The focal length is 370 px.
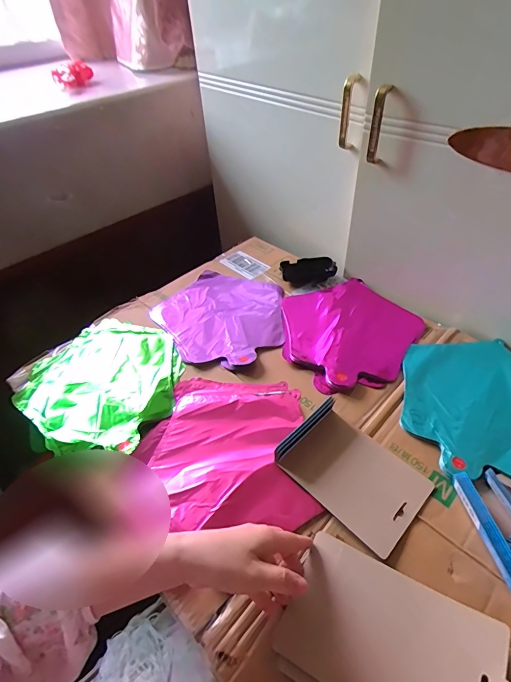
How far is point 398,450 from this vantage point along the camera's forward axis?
484 mm

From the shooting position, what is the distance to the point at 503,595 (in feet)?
1.211

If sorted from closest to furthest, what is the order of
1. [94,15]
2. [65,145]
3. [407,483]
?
[407,483]
[65,145]
[94,15]

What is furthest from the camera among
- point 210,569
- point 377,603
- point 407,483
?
point 407,483

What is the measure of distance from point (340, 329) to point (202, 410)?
27.3 centimetres

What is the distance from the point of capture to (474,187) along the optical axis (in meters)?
0.553

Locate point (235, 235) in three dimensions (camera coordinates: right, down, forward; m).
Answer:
(-0.066, -0.341, 1.202)

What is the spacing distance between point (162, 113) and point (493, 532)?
44.60 inches

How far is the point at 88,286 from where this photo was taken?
3.336ft

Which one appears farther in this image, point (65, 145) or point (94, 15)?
point (94, 15)

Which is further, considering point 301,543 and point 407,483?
point 407,483

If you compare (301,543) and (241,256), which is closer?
(301,543)

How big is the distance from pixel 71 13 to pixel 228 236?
1.163 meters

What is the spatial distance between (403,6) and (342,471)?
0.607 metres

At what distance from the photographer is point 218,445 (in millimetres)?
495

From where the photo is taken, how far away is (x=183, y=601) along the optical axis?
38.6cm

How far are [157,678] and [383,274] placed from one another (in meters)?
0.681

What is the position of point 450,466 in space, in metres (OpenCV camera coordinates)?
(0.236, 0.152, 0.452)

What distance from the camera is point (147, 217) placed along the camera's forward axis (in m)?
1.075

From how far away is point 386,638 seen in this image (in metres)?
0.350

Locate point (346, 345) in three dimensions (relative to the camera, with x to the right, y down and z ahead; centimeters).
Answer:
(15.1, 0.8, 61.4)

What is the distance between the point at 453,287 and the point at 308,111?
2.776 feet

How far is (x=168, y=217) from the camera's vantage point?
109.6cm
